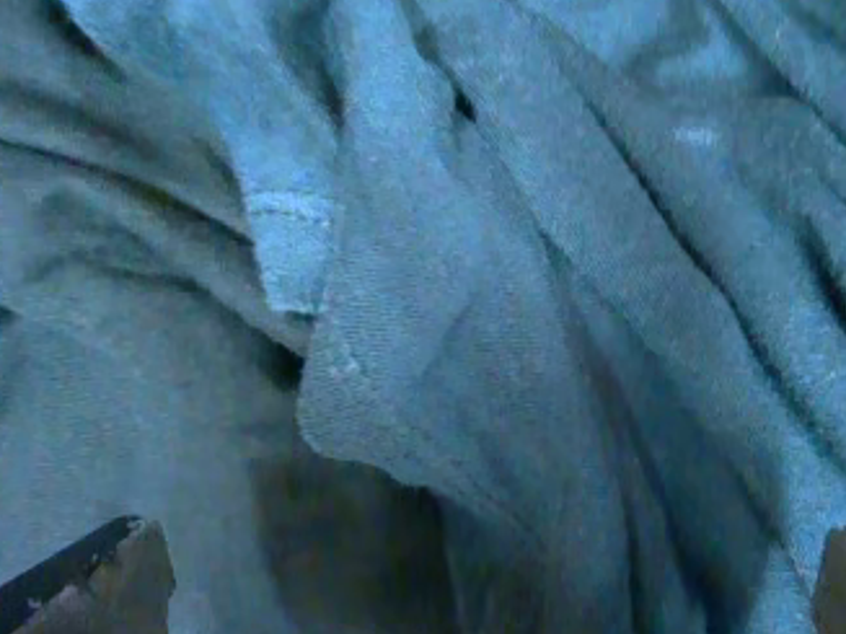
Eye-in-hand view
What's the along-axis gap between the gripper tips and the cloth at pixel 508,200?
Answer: 3.8 cm or so.
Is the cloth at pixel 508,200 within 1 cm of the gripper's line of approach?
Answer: No
